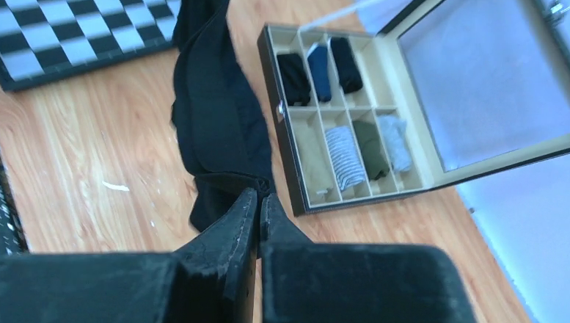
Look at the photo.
Input: Tell me which of pixel x=492, y=112 and pixel x=259, y=201 sits nearer to the lens.
Output: pixel x=259, y=201
Input: what is distance of pixel x=505, y=20 to the camera
Answer in millimetres. No need to be exact.
Output: 485 millimeters
Input: Please report the distance between the lens and pixel x=372, y=4. Answer in millimetres. No need to be exact.
Output: 712 millimeters
Input: Which one's nearer, pixel x=491, y=78 or pixel x=519, y=243?
Output: pixel x=491, y=78
